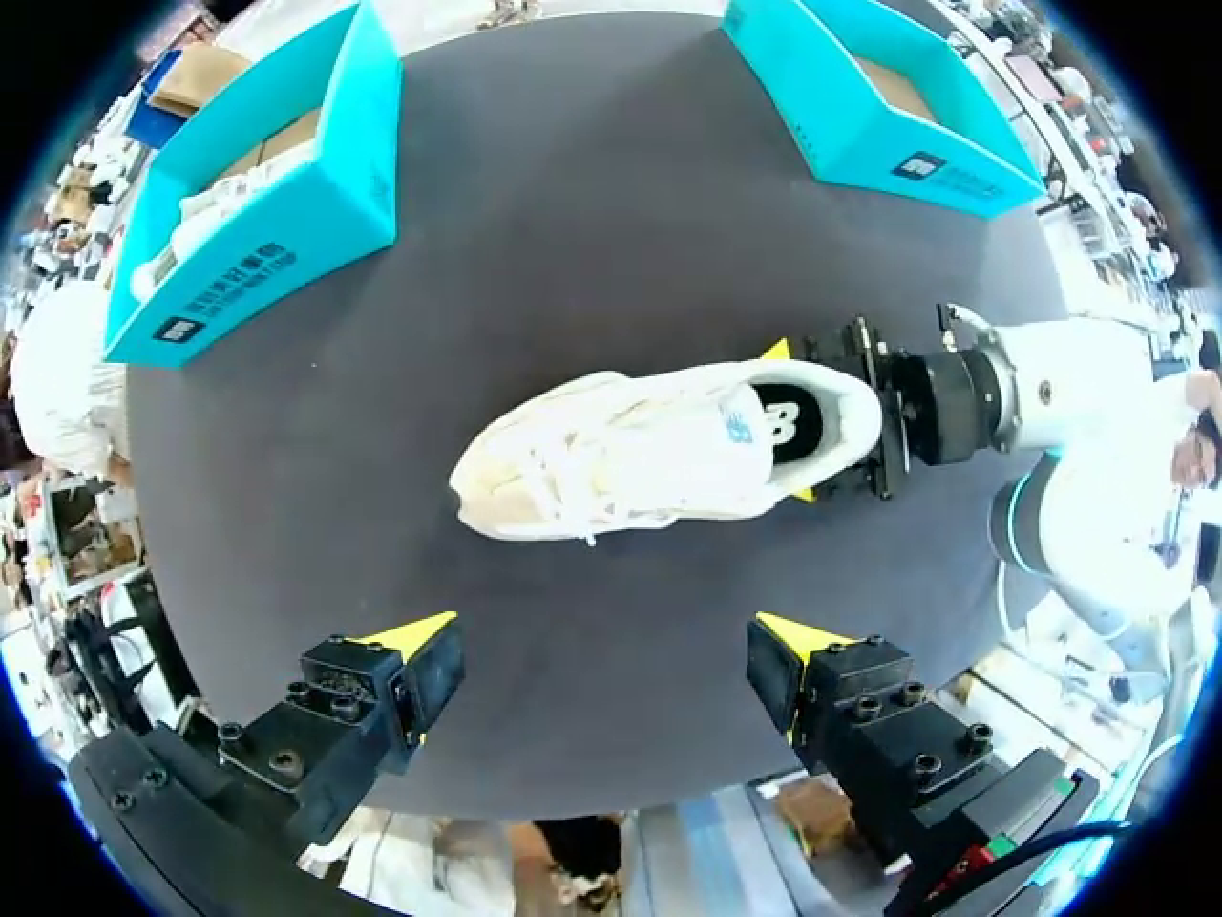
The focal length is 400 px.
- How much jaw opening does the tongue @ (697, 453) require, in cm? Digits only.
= 5.8
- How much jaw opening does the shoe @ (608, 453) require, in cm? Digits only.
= 8.2
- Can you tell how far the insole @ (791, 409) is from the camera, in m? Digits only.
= 0.273
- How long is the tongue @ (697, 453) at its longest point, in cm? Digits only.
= 10.1
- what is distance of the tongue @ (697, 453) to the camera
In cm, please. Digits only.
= 22.3
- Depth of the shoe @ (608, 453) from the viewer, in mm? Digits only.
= 226
